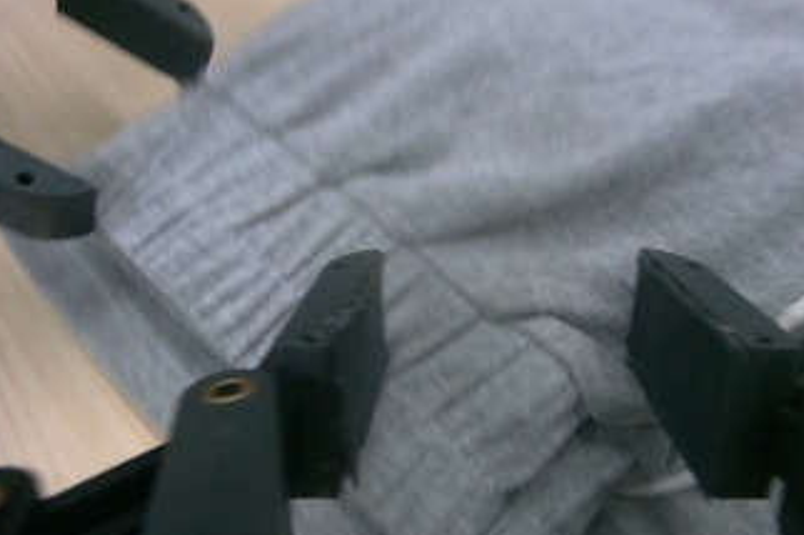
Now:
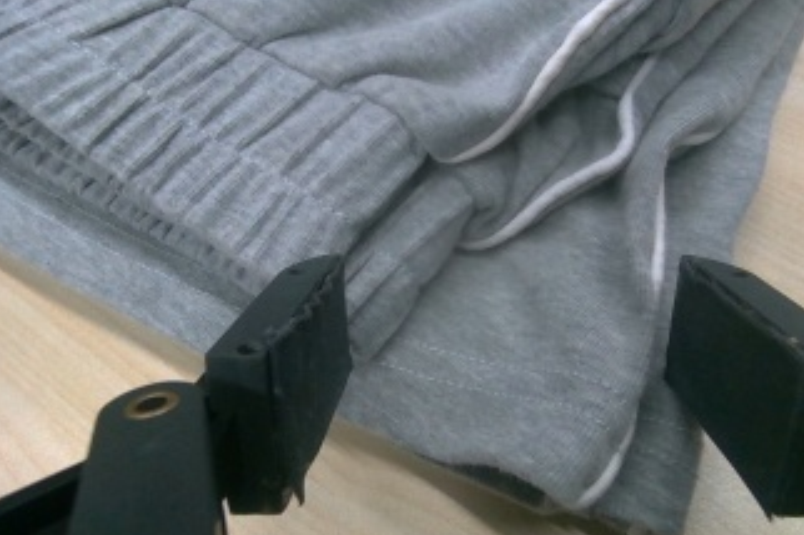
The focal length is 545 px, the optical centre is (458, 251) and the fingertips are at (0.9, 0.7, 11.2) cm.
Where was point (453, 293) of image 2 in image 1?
out of view
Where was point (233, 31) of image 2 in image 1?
[388, 227]
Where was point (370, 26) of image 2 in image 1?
[538, 248]
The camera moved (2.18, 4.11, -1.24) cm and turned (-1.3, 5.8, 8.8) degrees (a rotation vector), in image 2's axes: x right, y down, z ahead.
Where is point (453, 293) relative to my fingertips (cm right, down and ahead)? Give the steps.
Match in image 1: out of view, so can't triangulate
Depth ≈ 10.4 cm
Right of the camera = (x − centre x) × depth ÷ focal length = (453 − 458) × 10.4 ÷ 545 = -0.1 cm
Down from the camera = (y − centre y) × depth ÷ focal length = (293 − 251) × 10.4 ÷ 545 = 0.8 cm
From the fingertips = (right, down, depth) − fingertips = (-0.1, 0.8, 10.4) − (0.9, 0.7, 11.2) = (-1.0, 0.1, -0.8) cm
Between the fingers? yes
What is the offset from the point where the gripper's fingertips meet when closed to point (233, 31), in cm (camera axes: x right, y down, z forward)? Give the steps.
Match in image 1: (388, 227)
Lens distortion: small
Corrected for the turn = (388, 227) rotated by (1.3, -5.8, -8.8) degrees = (327, 230)
Parallax in y = 230 − 31 = 199 px
Pixels from centre = 230 − 251 = -21 px
Depth = (focal length × move down − pixels from centre × move ahead) ÷ parallax = (545 × 4.11 − (-21) × (-1.24)) ÷ 199 = (2239.95 − 26.04) ÷ 199 = 2213.91 ÷ 199 = 11.1 cm
Right of the camera = (x − centre x) × depth ÷ focal length = (233 − 458) × 11.1 ÷ 545 = -4.6 cm
Down from the camera = (y − centre y) × depth ÷ focal length = (31 − 251) × 11.1 ÷ 545 = -4.5 cm
From the fingertips = (right, down, depth) − fingertips = (-4.6, -4.5, 11.1) − (0.9, 0.7, 11.2) = (-5.5, -5.2, -0.1) cm
Between the fingers? no
